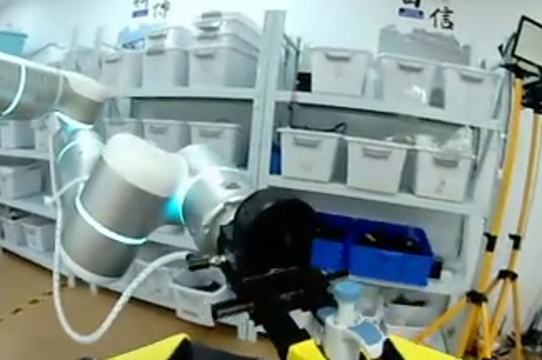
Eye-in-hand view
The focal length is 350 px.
the white box at [376, 162] distance from viewpoint (m): 1.52
the white box at [376, 162] width, estimated (m): 0.26
